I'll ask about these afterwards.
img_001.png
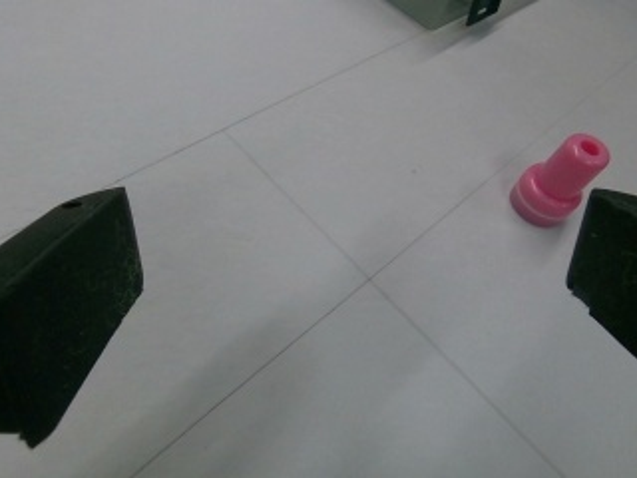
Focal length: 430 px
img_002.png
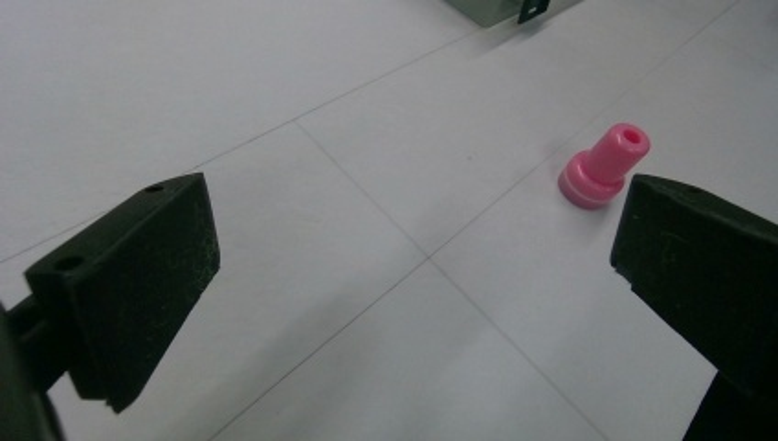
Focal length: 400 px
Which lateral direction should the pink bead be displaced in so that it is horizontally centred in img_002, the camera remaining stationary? Left.
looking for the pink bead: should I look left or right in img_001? Right.
